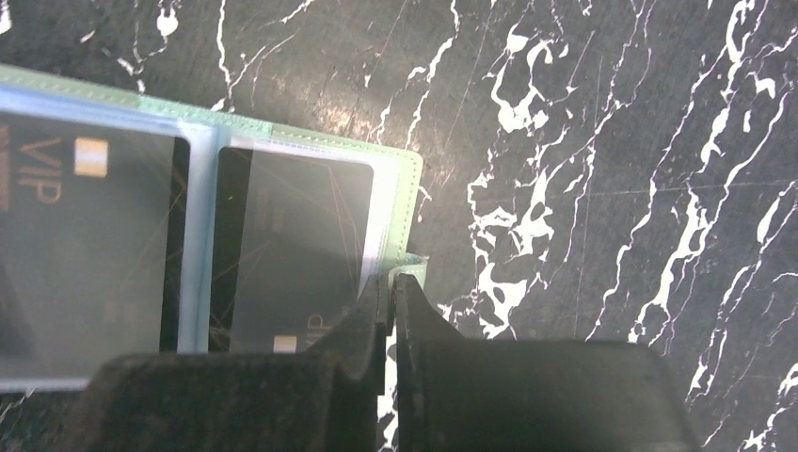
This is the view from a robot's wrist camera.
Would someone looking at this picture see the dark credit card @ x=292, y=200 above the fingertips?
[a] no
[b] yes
b
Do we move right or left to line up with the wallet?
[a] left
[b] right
a
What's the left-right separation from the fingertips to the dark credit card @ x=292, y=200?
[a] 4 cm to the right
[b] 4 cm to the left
b
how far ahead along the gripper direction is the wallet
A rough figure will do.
1 cm.
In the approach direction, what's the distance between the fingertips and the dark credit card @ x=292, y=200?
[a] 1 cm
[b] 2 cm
b
